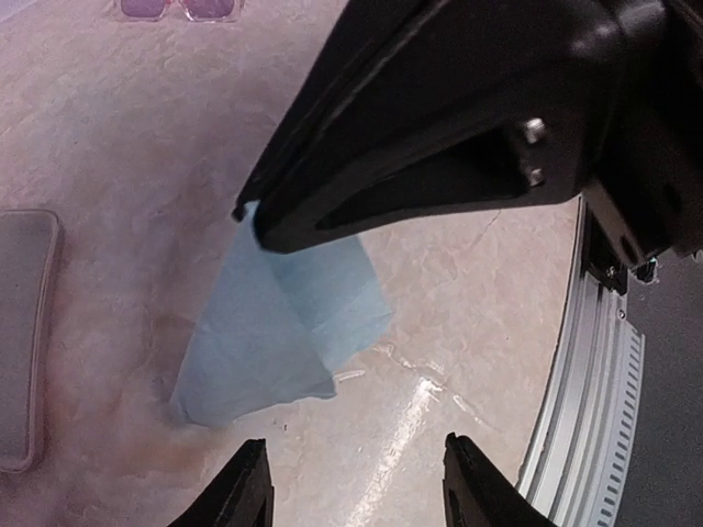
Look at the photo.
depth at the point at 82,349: 7 inches
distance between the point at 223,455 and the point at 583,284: 14 inches
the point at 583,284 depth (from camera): 14 inches
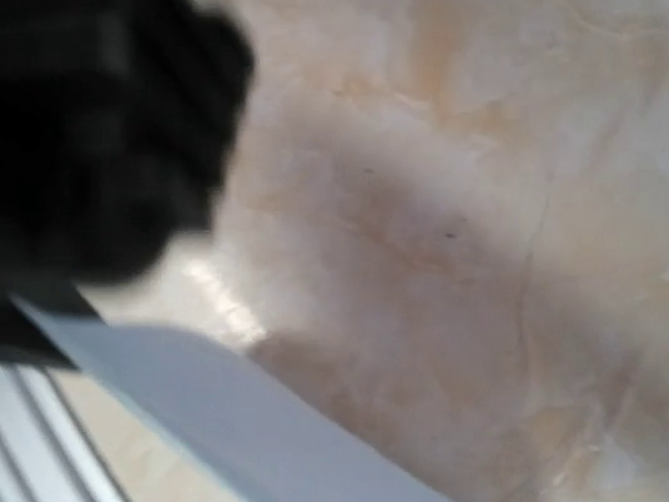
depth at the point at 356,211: 9 inches
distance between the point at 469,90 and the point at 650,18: 3 inches
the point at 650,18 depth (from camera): 8 inches
